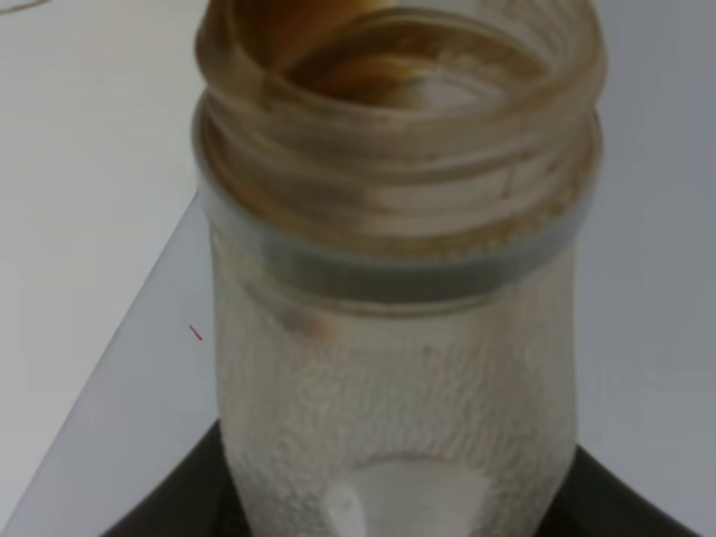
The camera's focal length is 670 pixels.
How far does the camera sit from the point at (714,121)?
Answer:
The point at (714,121) sits about 0.203 m away.
